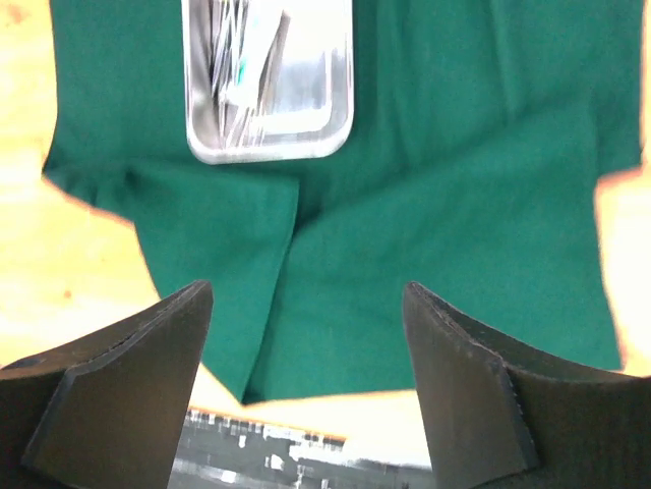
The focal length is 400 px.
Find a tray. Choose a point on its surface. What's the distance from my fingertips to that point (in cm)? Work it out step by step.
Where the fingertips would meet: pixel (305, 294), depth ≈ 14.9 cm
Tray: pixel (267, 133), depth ≈ 37.4 cm
Ahead = object depth − fingertip depth = 37.4 − 14.9 = 22.5 cm
Right of the fingertips ≈ -4.6 cm
Down from the fingertips ≈ -12.2 cm
Distance = √(ahead² + right² + down²) = √(22.5² + (-4.6)² + (-12.2)²) = 26.0 cm
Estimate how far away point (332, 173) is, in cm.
36.4
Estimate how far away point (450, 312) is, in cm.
11.1
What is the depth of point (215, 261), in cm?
40.8
